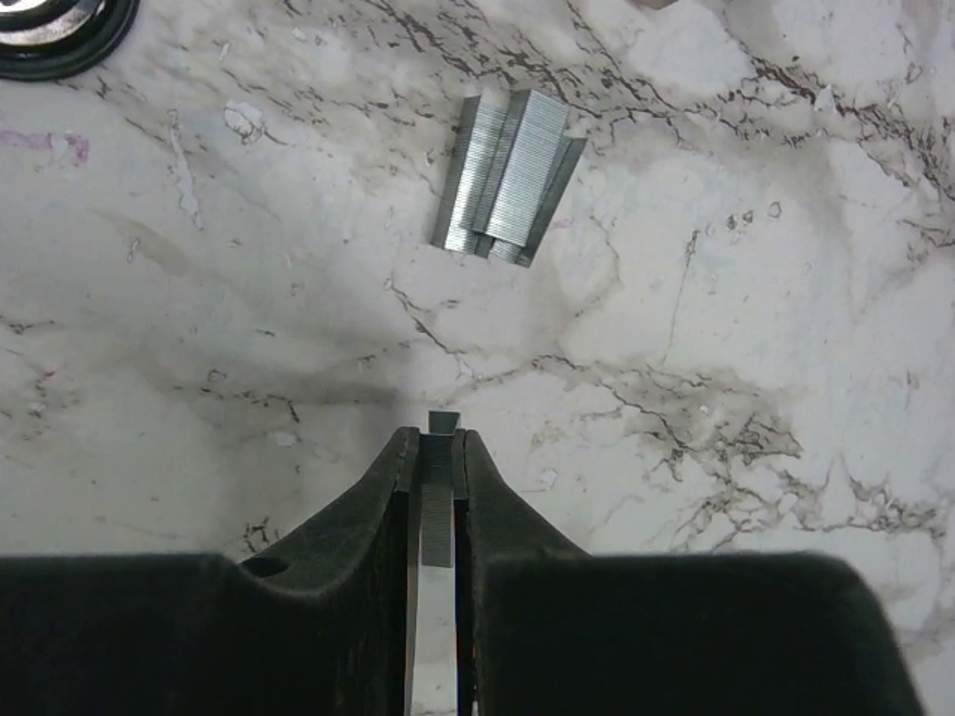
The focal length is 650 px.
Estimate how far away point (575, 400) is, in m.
0.196
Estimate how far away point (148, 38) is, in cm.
12.4
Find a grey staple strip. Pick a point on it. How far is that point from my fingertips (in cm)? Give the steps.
Where the fingertips would meet: at (441, 443), depth ≈ 14.9 cm
Grey staple strip: at (569, 155), depth ≈ 16.7 cm
Ahead = object depth − fingertip depth = 16.7 − 14.9 = 1.8 cm
Right of the fingertips ≈ 3.2 cm
Down from the fingertips ≈ -7.2 cm
Straight-line distance = √(ahead² + right² + down²) = √(1.8² + 3.2² + (-7.2)²) = 8.1 cm
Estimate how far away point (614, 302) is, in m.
0.191
